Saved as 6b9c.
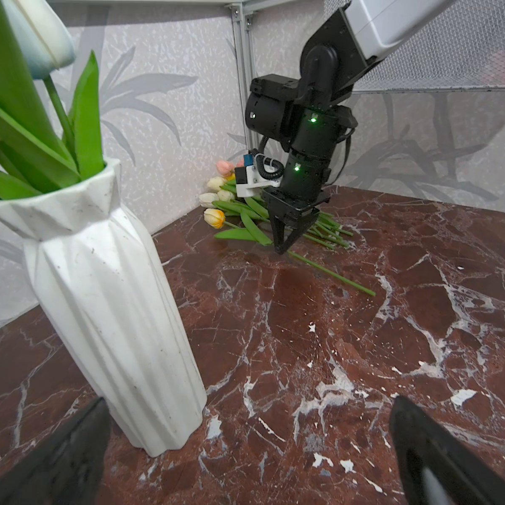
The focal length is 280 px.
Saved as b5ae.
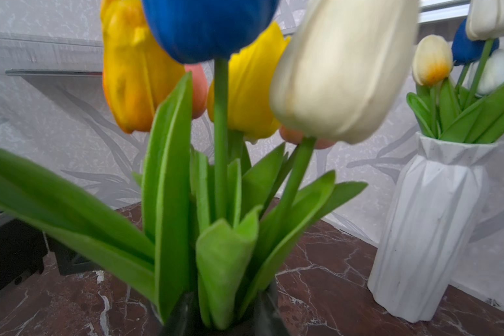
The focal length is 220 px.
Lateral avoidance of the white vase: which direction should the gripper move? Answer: Left
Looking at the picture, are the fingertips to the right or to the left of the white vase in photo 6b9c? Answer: Right
